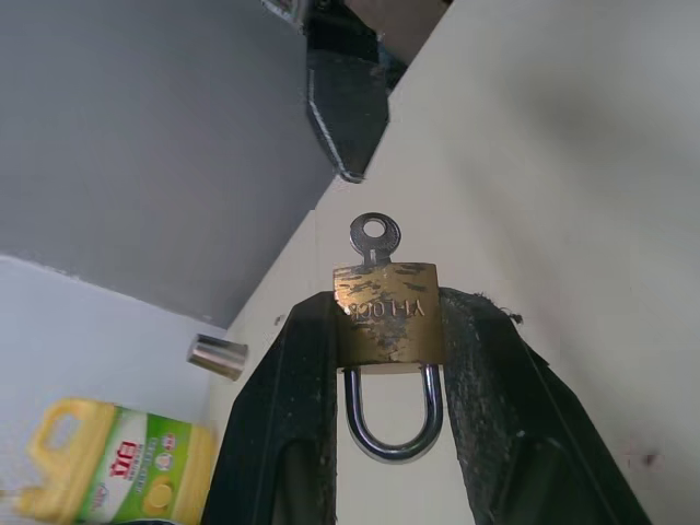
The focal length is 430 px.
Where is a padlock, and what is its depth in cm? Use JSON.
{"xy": [389, 323], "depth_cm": 9.0}
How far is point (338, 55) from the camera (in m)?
0.139
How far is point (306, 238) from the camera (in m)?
0.588
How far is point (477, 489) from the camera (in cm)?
7.2
